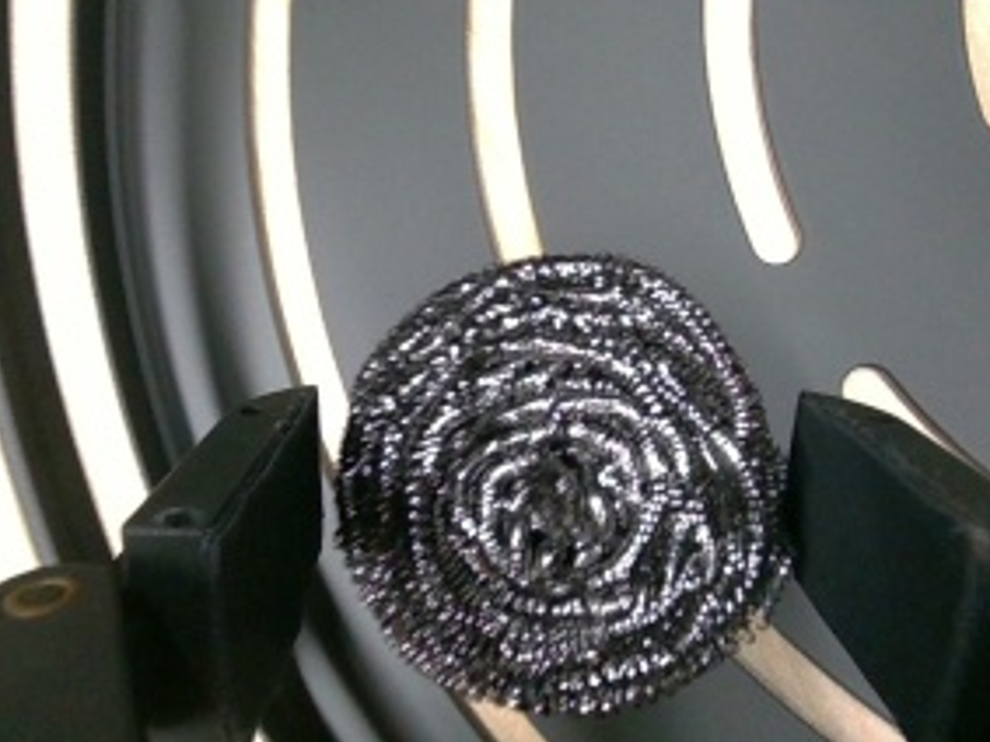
Which is nearest the camera out of the dark slotted tray at (x=872, y=173) and the steel-wool scourer at (x=561, y=488)?
[1] the dark slotted tray
[2] the steel-wool scourer
Answer: 2
Edge to edge, how wide is the steel-wool scourer at (x=561, y=488)?
[1] 0.025 m
[2] 0.013 m
[3] 0.047 m
Answer: 3
Compute the norm of the vector from the steel-wool scourer at (x=561, y=488) to the dark slotted tray at (x=872, y=173).
[1] 0.022 m
[2] 0.082 m
[3] 0.043 m
[4] 0.158 m
Answer: 2
